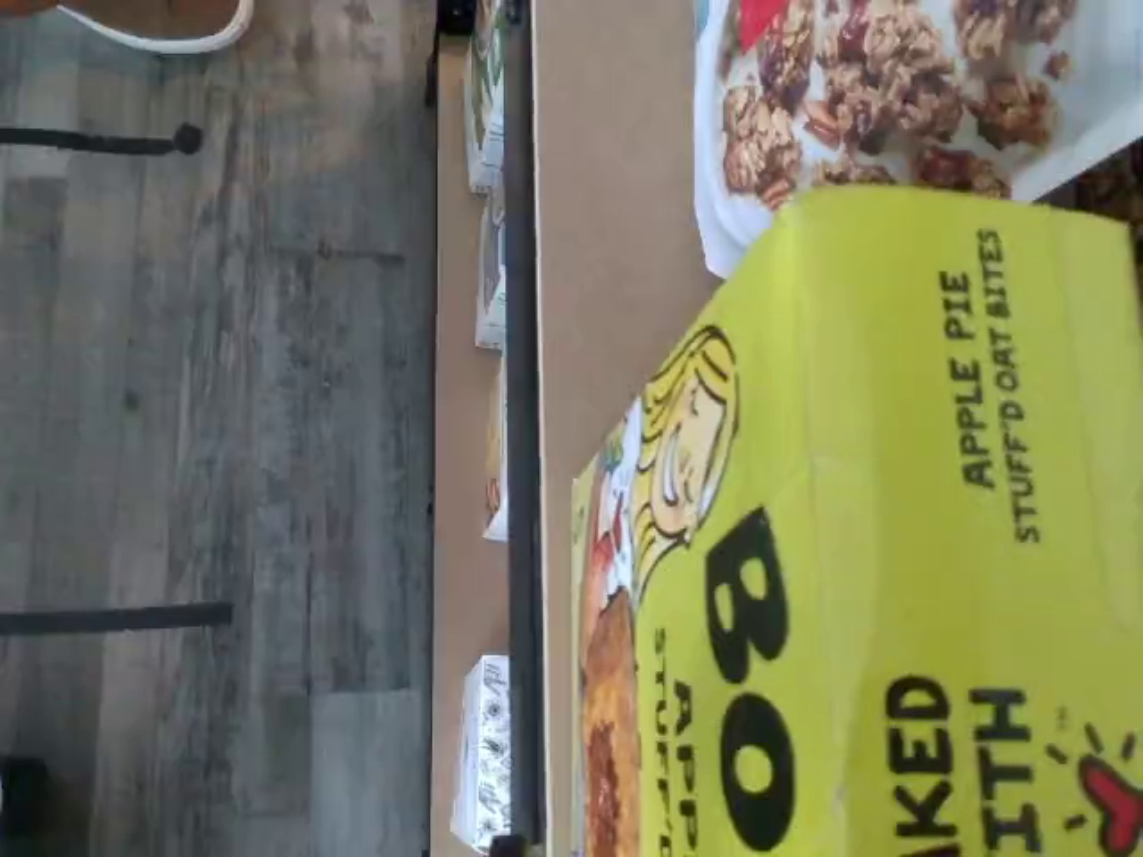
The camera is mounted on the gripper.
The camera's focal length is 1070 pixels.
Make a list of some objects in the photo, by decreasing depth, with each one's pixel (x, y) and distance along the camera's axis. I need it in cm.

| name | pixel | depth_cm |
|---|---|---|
| small food box | [484, 68] | 92.7 |
| small food box | [492, 302] | 90.1 |
| small food box | [495, 513] | 85.8 |
| small food box | [481, 813] | 69.6 |
| granola bag | [1004, 99] | 21.0 |

